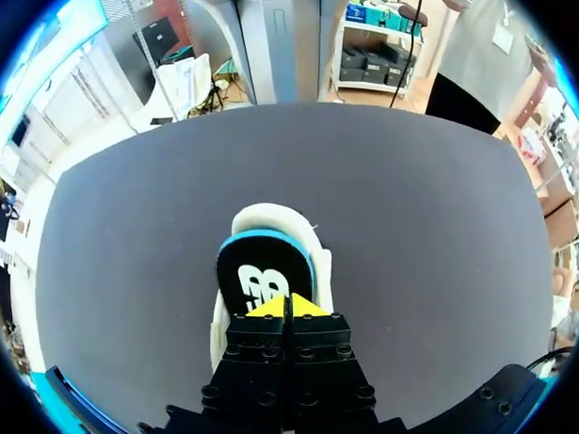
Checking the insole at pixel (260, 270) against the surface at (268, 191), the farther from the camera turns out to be the surface at (268, 191).
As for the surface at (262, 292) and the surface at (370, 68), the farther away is the surface at (370, 68).
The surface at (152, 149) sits 0.307 m from the camera.
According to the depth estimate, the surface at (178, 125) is 0.327 m from the camera.
